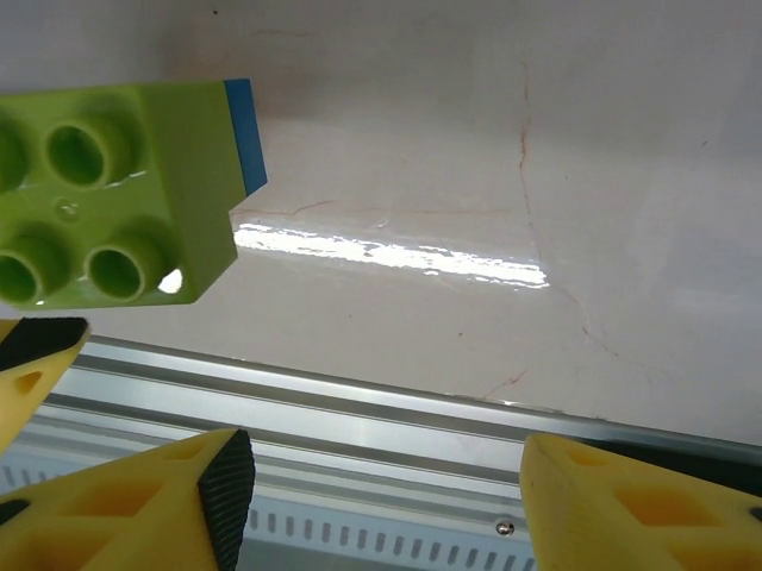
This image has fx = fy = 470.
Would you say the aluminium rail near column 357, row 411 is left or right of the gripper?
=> Left
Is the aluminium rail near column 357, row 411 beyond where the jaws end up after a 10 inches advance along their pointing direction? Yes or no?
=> No
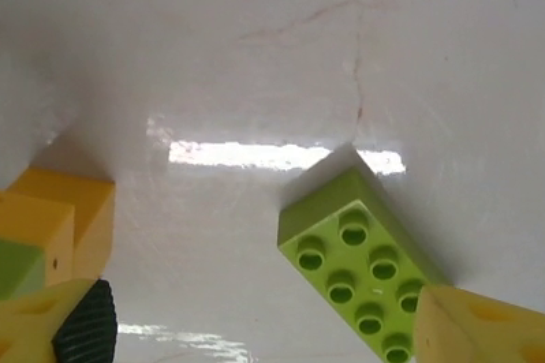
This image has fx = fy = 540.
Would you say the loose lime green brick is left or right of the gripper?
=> Right
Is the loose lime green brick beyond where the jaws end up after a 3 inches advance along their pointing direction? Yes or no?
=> No
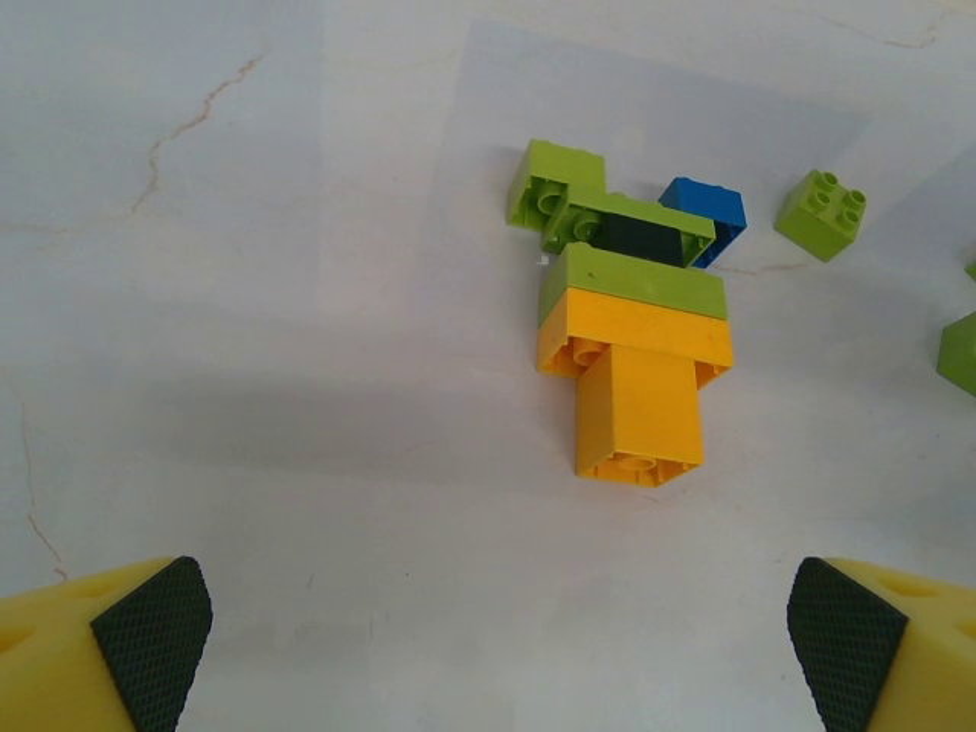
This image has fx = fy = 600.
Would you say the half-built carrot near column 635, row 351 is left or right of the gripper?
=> Right
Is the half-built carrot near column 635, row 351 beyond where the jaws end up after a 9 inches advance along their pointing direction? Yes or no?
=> No
